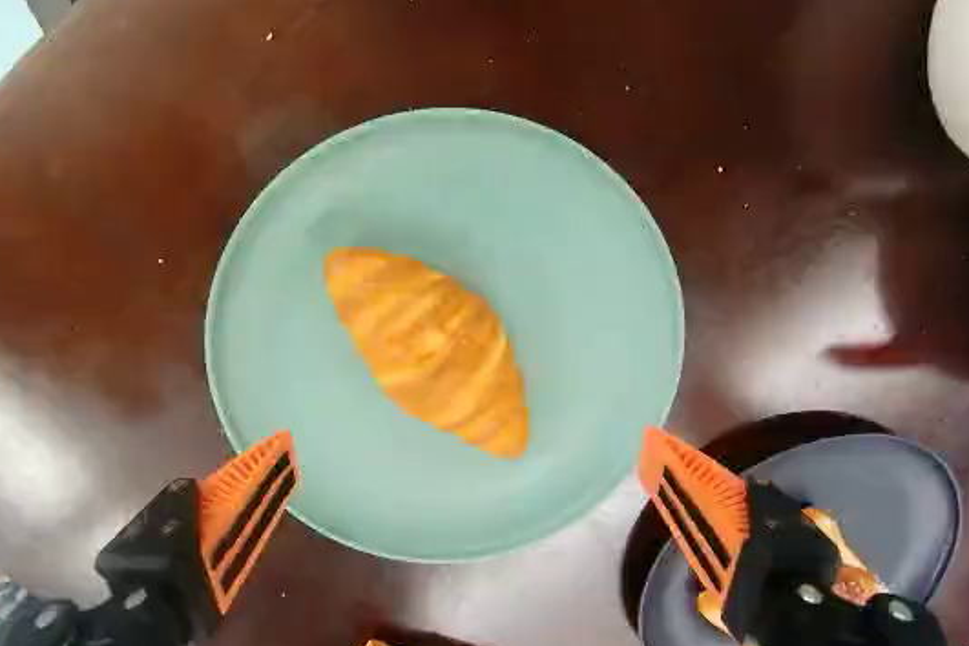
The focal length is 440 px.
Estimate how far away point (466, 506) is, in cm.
27.9
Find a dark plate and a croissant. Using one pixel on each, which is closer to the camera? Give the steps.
Dark plate: pixel (942, 508), depth ≈ 31.5 cm
Croissant: pixel (429, 349), depth ≈ 20.4 cm
Compare the depths: 20.4 < 31.5
Closer to the camera: croissant
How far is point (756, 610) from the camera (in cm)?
10.8
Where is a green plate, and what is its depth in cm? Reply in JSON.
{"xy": [577, 261], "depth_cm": 23.6}
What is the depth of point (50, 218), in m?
0.212
